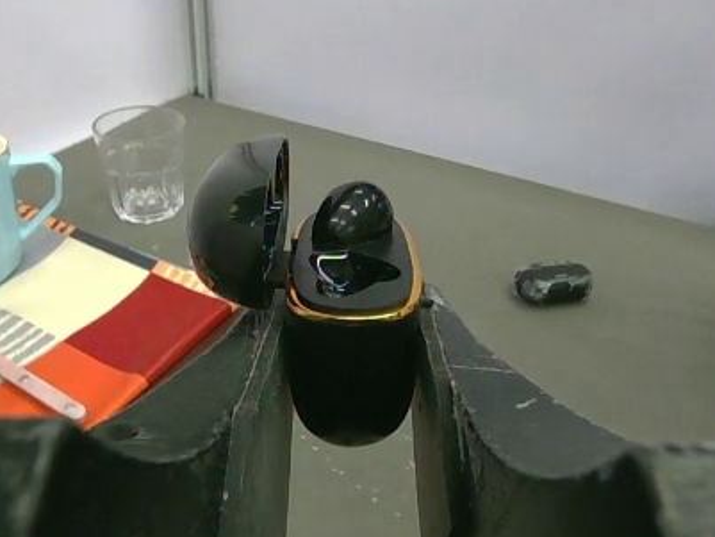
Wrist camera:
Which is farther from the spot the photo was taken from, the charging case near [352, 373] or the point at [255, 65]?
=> the point at [255, 65]
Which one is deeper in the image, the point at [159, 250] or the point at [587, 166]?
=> the point at [587, 166]
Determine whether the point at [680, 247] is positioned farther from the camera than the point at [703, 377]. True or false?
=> true
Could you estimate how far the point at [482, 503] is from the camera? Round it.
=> 6 cm
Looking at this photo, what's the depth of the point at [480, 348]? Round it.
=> 11 cm
